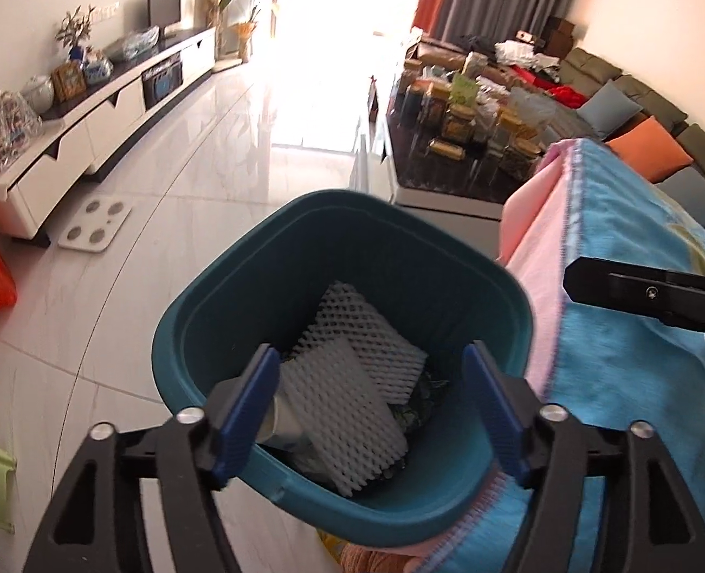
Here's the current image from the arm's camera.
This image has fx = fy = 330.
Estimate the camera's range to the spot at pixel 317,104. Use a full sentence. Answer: The depth of the spot at pixel 317,104 is 202 centimetres.
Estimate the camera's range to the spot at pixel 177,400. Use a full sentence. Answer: The depth of the spot at pixel 177,400 is 12 centimetres.
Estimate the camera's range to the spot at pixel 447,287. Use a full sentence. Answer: The depth of the spot at pixel 447,287 is 24 centimetres.
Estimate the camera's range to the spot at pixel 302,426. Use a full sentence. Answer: The depth of the spot at pixel 302,426 is 23 centimetres.
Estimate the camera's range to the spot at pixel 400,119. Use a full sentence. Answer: The depth of the spot at pixel 400,119 is 104 centimetres.
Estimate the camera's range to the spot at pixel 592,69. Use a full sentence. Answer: The depth of the spot at pixel 592,69 is 171 centimetres.
